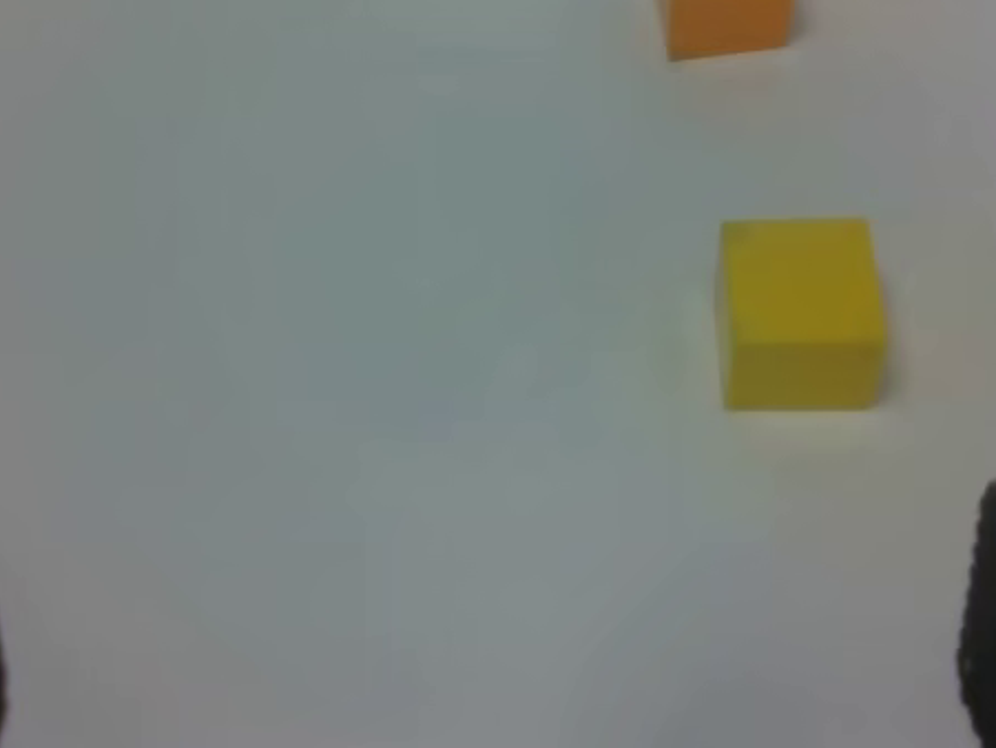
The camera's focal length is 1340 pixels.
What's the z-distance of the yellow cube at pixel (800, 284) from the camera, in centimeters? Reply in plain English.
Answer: From the viewpoint of this photo, the yellow cube at pixel (800, 284) is 34.6 centimeters away.
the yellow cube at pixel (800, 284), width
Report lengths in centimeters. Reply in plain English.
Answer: A grasp on the yellow cube at pixel (800, 284) requires a jaw opening of about 4.0 centimeters.
